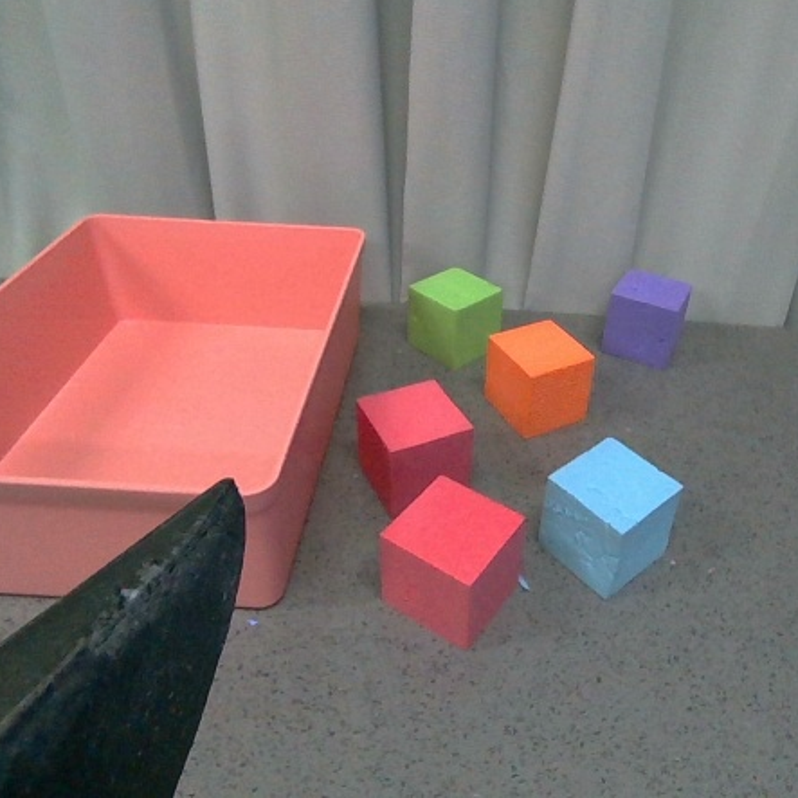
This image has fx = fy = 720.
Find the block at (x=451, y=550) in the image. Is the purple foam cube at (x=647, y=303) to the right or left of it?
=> right
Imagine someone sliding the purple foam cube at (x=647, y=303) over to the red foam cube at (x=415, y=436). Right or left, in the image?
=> left
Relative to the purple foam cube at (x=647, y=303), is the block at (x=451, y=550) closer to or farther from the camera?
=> closer
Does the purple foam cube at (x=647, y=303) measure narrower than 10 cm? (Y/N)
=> Y
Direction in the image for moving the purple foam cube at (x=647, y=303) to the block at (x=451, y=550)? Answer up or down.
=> down
